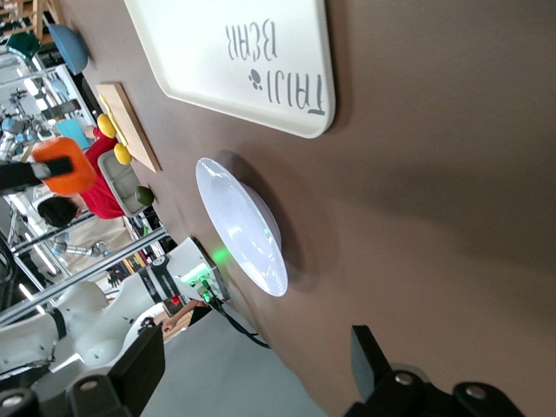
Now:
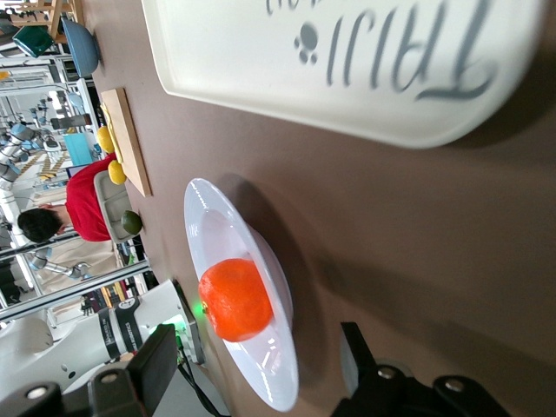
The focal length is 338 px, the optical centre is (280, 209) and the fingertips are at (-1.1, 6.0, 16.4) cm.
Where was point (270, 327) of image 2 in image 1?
[267, 248]
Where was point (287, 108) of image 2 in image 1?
[251, 113]
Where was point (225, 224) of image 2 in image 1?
[227, 185]
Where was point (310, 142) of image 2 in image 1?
[268, 131]
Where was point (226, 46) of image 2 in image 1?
[208, 71]
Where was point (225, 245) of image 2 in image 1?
[229, 199]
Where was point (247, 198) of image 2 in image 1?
[238, 166]
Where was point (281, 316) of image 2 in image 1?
[273, 241]
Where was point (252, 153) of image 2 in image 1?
[236, 137]
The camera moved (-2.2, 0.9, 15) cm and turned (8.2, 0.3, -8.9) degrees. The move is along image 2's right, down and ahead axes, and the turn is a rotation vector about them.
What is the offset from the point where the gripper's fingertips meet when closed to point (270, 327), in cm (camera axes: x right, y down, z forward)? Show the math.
In image 1: (267, 248)
Lens distortion: small
Without the rotation = (267, 248) rotated by (-8.2, -0.3, 8.9) degrees = (255, 295)
Disparity in y = 295 - 327 = -32 px
Pixels from centre = 295 - 209 = 86 px
Depth = (focal length · move down - pixels from centre · move ahead) / disparity = (338 · 0.9 - 86 · 15) / (-32) = (304.2 - 1290) / (-32) = -985.8 / (-32) = 30.8 cm
Right of the camera = (x - centre x) · depth / focal length = (270 - 280) · 30.8 / 338 = -0.9 cm
Down from the camera = (y - centre y) · depth / focal length = (327 - 209) · 30.8 / 338 = 10.8 cm
From the fingertips = (right, down, depth) - fingertips = (-0.9, 10.8, 30.8) - (-1.1, 6.0, 16.4) = (0.2, 4.8, 14.4) cm
If I closed now, would that point be between the fingertips? no
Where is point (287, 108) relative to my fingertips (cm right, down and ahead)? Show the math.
In image 1: (251, 113)
Lens distortion: small
Without the rotation = (251, 113) rotated by (-8.2, -0.3, 8.9) degrees = (261, 160)
Disparity in y = 160 - 108 = 52 px
Pixels from centre = 160 - 209 = -49 px
Depth = (focal length · move down - pixels from centre · move ahead) / disparity = (338 · 0.9 - (-49) · 15) / 52 = (304.2 - (-735)) / 52 = 1039.2 / 52 = 20.0 cm
Right of the camera ≈ 0.5 cm
Down from the camera ≈ -6.1 cm
From the fingertips = (right, down, depth) - fingertips = (0.5, -6.1, 20.0) - (-1.1, 6.0, 16.4) = (1.6, -12.1, 3.6) cm
If I closed now, would that point be between the fingertips? no
